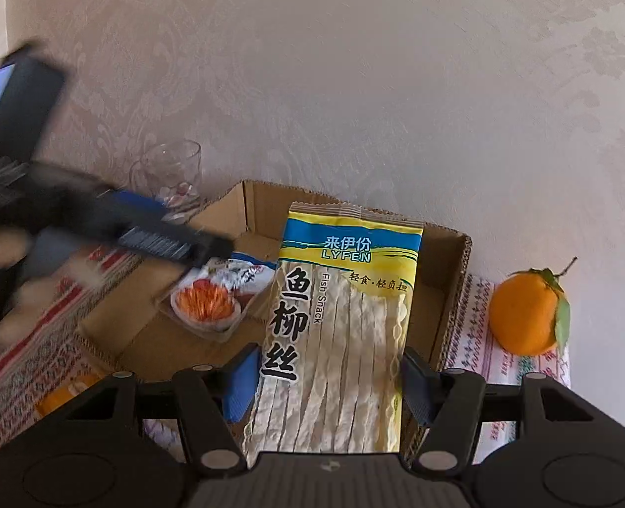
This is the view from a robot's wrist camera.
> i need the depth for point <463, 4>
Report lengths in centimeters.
roughly 24.7 centimeters
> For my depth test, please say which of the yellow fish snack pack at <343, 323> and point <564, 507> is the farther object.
the yellow fish snack pack at <343, 323>
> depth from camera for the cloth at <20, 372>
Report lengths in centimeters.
roughly 26.8 centimeters
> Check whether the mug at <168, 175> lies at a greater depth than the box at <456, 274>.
yes
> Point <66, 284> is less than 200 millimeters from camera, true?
no
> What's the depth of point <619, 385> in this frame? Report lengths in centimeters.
roughly 36.8 centimeters
